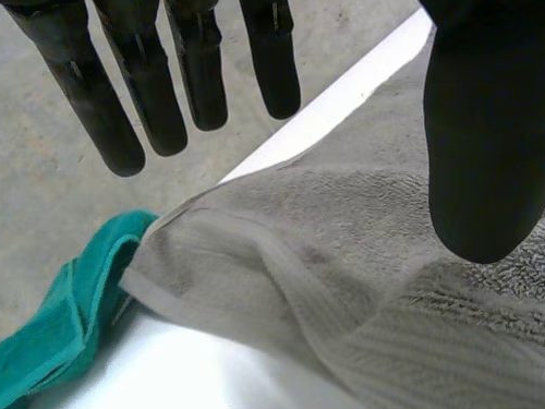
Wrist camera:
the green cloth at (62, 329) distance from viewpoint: 35.1 cm
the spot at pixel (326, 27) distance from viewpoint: 70.7 cm
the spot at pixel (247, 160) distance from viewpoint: 65.7 cm
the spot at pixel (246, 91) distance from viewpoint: 66.7 cm
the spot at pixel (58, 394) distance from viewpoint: 36.8 cm
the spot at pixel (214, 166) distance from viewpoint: 66.1 cm
